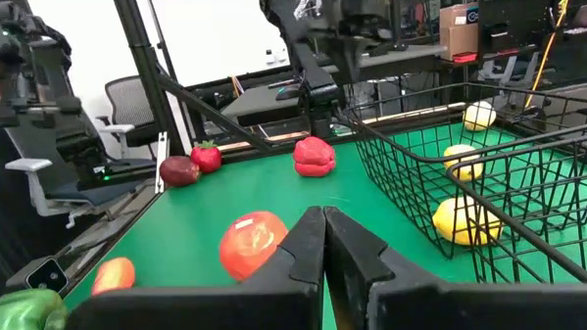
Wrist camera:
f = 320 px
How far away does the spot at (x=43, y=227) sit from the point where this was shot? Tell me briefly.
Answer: About 1.54 metres from the camera.
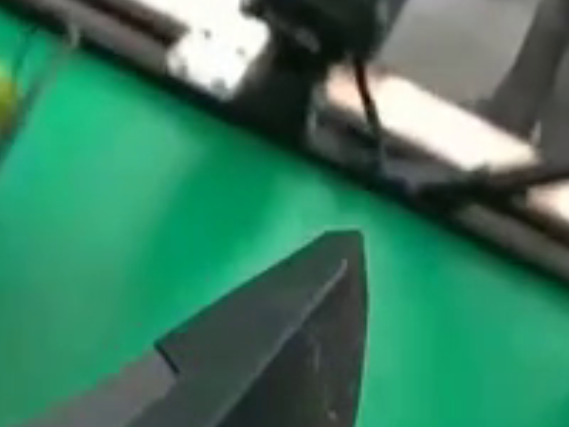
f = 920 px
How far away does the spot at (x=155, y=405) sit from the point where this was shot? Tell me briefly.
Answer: About 0.07 metres from the camera.
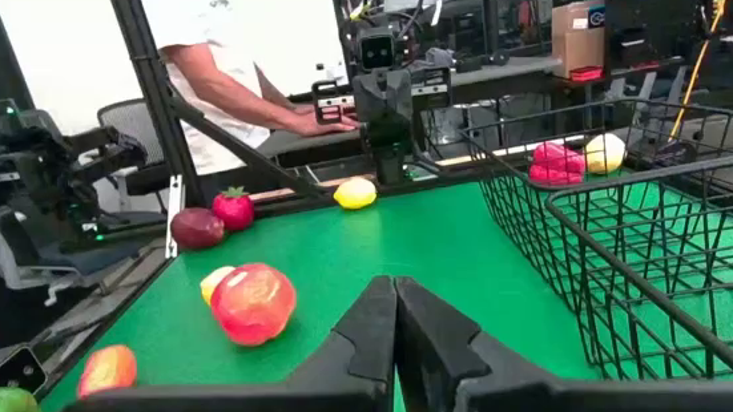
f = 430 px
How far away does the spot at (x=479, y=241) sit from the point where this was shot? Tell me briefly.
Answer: About 0.54 metres from the camera.
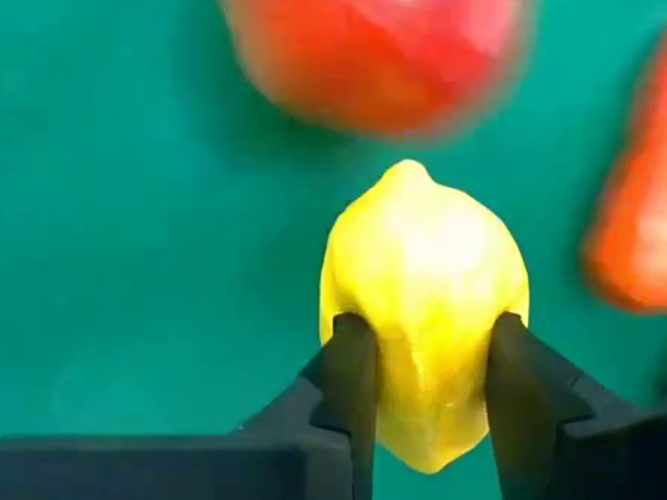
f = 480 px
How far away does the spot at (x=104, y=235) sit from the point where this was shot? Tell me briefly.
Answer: About 0.16 metres from the camera.
